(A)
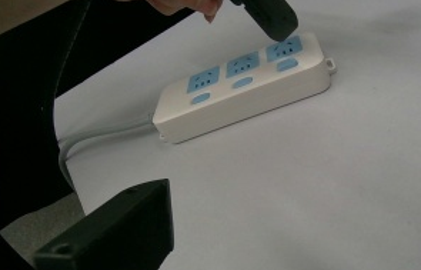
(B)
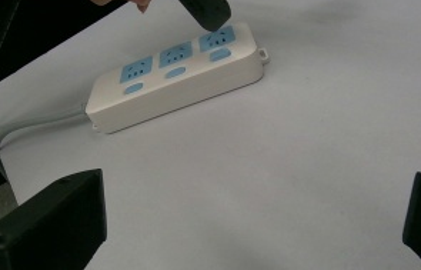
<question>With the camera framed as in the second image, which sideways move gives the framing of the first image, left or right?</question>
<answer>left</answer>
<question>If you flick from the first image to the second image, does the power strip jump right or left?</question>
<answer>left</answer>
